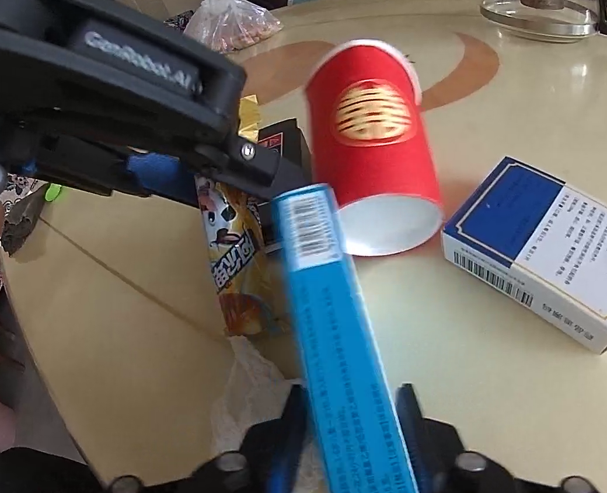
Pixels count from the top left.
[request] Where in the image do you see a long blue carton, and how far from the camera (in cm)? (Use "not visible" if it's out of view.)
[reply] (338, 332), 9.2 centimetres
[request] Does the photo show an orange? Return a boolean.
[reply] False
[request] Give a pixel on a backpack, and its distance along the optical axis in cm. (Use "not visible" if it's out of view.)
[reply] not visible
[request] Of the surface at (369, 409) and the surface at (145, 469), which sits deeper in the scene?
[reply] The surface at (145, 469).
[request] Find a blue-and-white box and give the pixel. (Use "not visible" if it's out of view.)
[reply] (548, 256)
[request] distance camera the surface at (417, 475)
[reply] 6.8 centimetres.
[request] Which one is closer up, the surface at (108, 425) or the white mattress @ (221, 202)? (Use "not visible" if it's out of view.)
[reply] not visible
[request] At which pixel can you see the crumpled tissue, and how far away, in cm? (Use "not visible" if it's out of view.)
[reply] (251, 396), 14.3 centimetres
